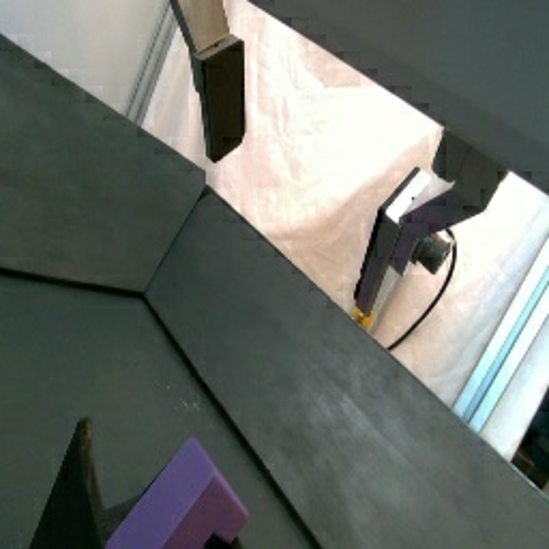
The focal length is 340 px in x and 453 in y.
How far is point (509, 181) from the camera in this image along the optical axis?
1.607 ft

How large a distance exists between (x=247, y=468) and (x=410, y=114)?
1.602 feet

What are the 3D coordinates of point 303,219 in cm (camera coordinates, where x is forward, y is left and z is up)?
(62.3, -6.5, 7.9)

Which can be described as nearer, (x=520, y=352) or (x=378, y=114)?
(x=520, y=352)

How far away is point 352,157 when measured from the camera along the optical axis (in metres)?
0.60

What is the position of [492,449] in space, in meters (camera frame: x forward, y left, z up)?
(0.380, -0.257, -0.148)

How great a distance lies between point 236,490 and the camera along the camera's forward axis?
334 mm

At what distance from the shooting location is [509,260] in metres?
0.47

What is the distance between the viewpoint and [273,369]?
435 mm

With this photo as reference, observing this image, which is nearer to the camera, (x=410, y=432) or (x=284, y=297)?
(x=410, y=432)

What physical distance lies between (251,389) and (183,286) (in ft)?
0.57

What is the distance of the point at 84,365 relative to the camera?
0.34 meters

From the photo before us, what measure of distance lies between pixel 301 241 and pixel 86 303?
35.7 centimetres

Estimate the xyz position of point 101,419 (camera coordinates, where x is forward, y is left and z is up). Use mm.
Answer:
(299, 149, -96)

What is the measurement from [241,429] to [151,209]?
0.30m

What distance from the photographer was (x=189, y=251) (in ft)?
1.83

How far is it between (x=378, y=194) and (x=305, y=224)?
0.437ft

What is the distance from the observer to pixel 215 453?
35.6 centimetres

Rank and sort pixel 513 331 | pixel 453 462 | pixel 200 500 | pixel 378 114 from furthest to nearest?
pixel 378 114
pixel 513 331
pixel 453 462
pixel 200 500

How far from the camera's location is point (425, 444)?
38.2 centimetres

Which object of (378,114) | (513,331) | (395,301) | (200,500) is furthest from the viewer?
(378,114)

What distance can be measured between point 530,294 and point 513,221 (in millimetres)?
92

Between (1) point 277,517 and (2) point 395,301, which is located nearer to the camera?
(1) point 277,517
